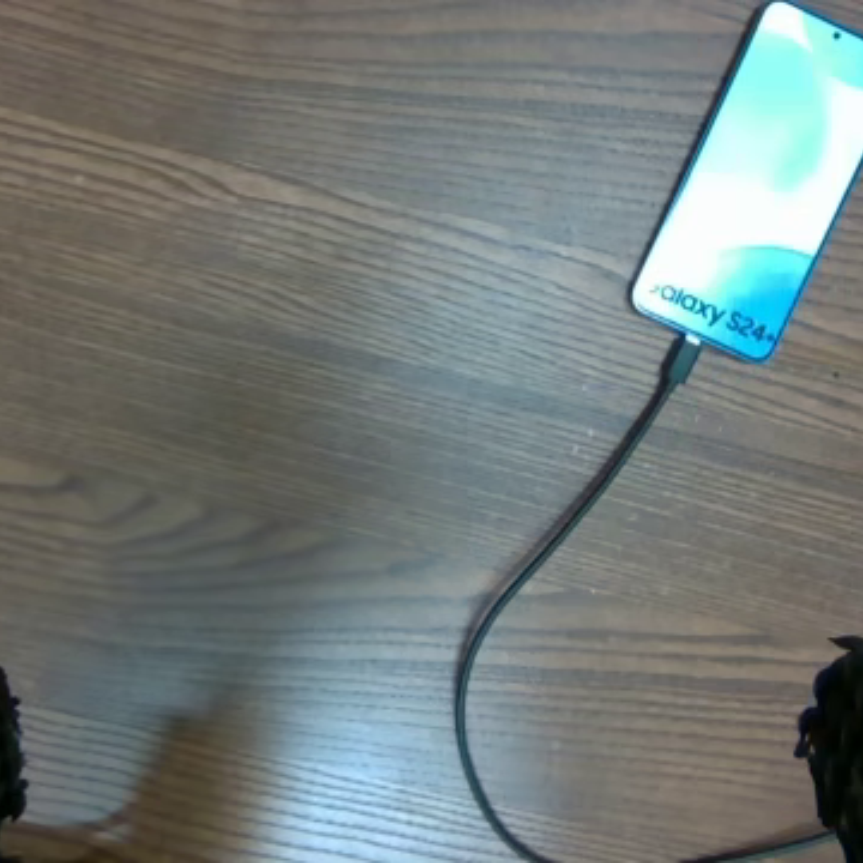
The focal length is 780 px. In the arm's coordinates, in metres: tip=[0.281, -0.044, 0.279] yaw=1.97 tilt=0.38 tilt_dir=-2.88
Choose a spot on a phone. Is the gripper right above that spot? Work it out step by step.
Phone: pixel (813, 85)
Going straight down, the gripper lands at: (359, 453)
Error right in the picture: about 0.211 m
Error up in the picture: about 0.176 m
Picture right, in the arm's axes = (cos(yaw), sin(yaw)) = (cos(1.97), sin(1.97)) = (-0.389, 0.921)
Picture up, in the arm's axes = (-sin(yaw), cos(yaw)) = (-0.921, -0.389)
Move = error right * picture right + error up * picture up = 0.211 * (-0.389, 0.921) + 0.176 * (-0.921, -0.389) = (-0.244, 0.126) m
Goal = tip + move = (0.281, -0.044) + (-0.244, 0.126) = (0.037, 0.082) m
Distance to move = sqrt((-0.244)^2 + 0.126^2) = 0.275 m
Lined up (within 0.02 m)? 0.275 >= 0.02, so no
